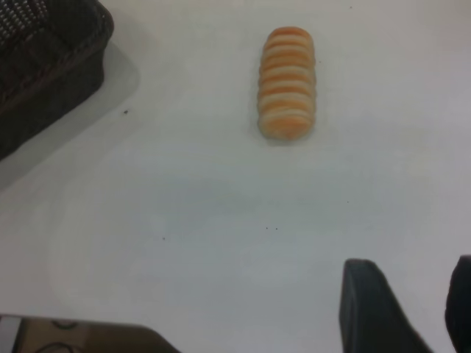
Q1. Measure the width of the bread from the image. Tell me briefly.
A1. Maybe 0.062 m.

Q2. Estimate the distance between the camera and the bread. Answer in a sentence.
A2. I'd estimate 0.471 m.

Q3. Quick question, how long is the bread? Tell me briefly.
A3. Maybe 0.128 m.

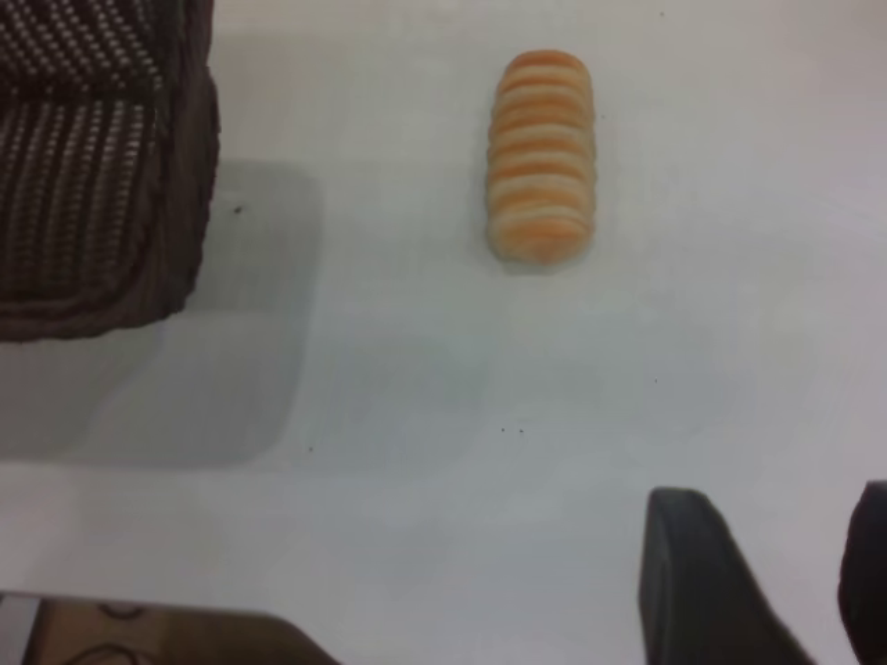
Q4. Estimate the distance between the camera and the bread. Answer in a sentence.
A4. I'd estimate 0.471 m.

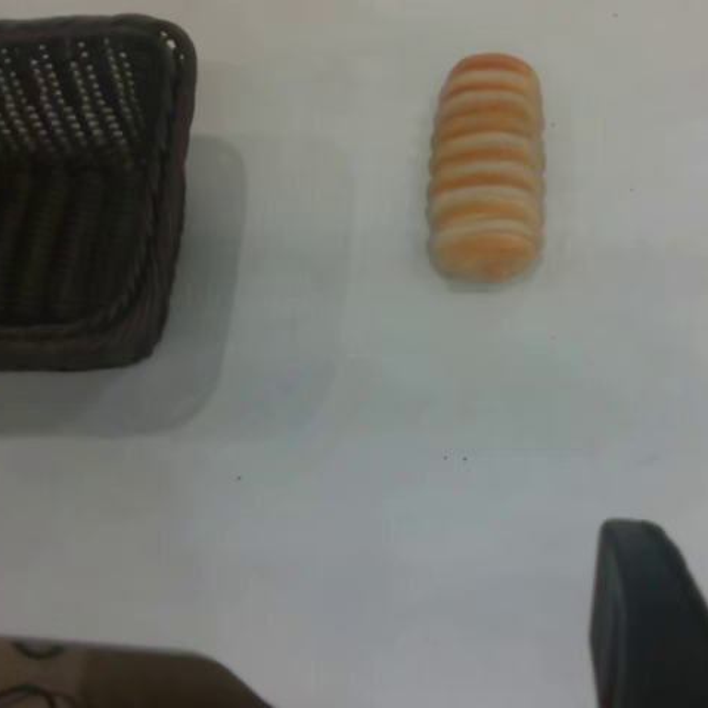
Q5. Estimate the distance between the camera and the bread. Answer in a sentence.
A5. I'd estimate 0.471 m.

